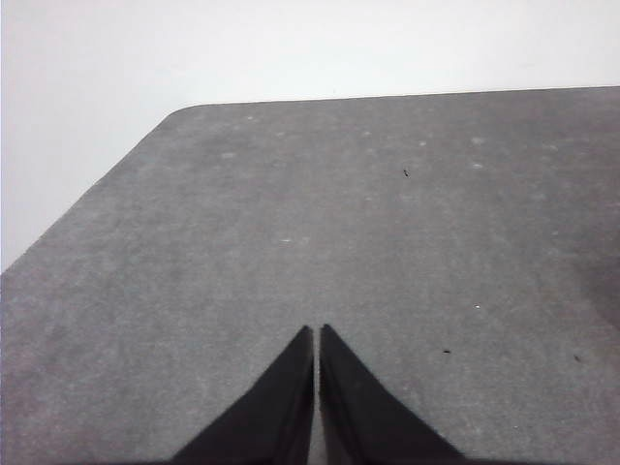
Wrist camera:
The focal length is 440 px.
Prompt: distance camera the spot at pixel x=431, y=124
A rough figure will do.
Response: 23 inches

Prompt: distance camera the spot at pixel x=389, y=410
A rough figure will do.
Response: 3 inches

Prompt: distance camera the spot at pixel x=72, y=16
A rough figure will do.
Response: 25 inches

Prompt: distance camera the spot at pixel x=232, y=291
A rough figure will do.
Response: 13 inches

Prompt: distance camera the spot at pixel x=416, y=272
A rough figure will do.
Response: 13 inches

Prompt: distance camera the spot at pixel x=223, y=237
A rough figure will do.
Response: 15 inches

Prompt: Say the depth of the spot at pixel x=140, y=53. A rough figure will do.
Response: 26 inches

